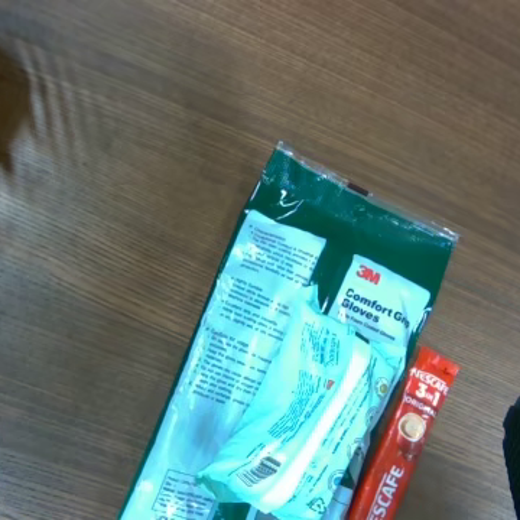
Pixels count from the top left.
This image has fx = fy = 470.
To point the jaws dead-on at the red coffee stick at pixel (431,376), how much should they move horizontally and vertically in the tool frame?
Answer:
Right by 110 mm; down by 128 mm
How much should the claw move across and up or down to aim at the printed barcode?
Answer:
Right by 3 mm; down by 130 mm
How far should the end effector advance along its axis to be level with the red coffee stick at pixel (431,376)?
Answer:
Around 168 mm
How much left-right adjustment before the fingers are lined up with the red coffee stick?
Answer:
Right by 110 mm
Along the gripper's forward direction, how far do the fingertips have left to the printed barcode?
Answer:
Around 98 mm
